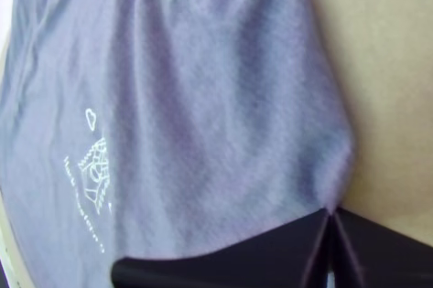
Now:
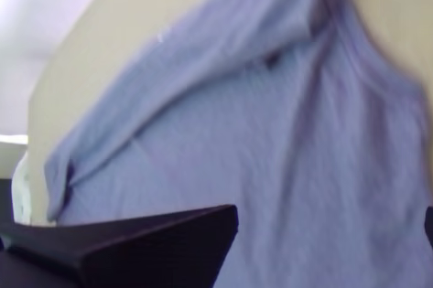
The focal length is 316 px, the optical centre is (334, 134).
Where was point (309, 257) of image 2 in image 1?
out of view
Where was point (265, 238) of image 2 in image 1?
out of view
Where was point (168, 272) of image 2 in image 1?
on the gripper
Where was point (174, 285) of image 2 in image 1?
on the gripper
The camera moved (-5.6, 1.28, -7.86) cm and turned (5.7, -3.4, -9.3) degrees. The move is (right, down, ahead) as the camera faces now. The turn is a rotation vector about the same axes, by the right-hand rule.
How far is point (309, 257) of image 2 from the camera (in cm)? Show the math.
In image 1: out of view, so can't triangulate
Estimated depth ≈ 21.6 cm
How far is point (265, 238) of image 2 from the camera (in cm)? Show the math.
In image 1: out of view, so can't triangulate
Estimated depth ≈ 23.1 cm
